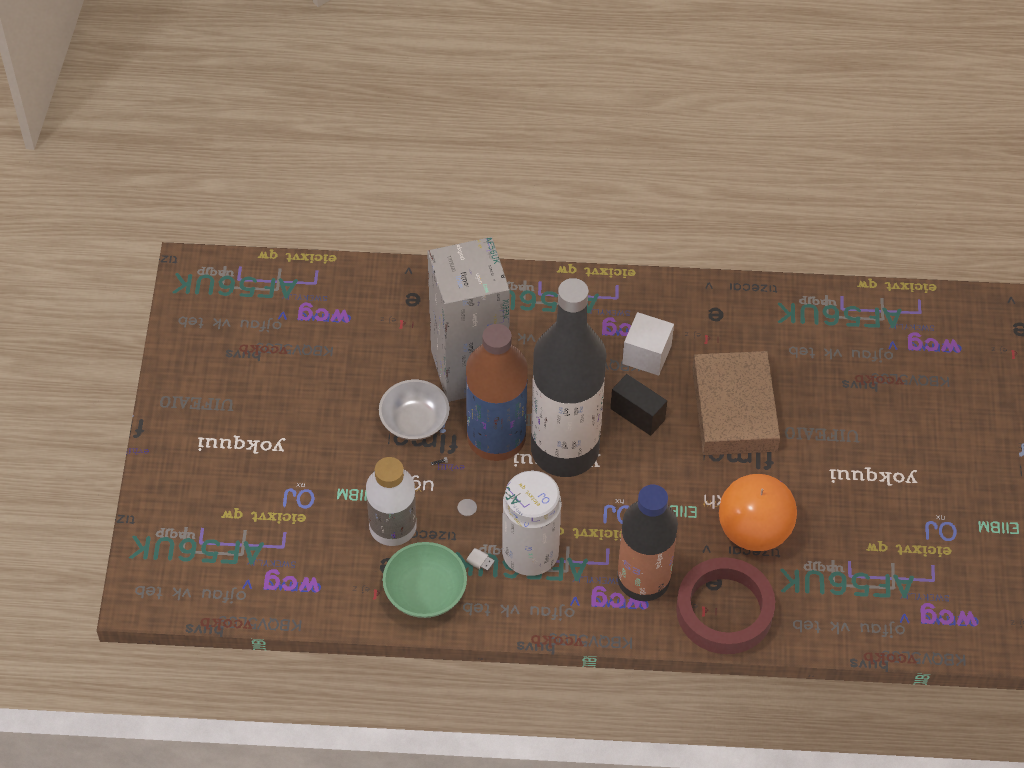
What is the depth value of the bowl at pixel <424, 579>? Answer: 2.49 m
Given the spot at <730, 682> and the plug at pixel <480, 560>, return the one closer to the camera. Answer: The plug at pixel <480, 560>
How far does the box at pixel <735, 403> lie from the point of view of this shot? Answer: 2.58 m
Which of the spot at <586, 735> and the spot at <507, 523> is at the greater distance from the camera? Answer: The spot at <586, 735>
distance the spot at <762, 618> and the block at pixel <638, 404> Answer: 0.28 m
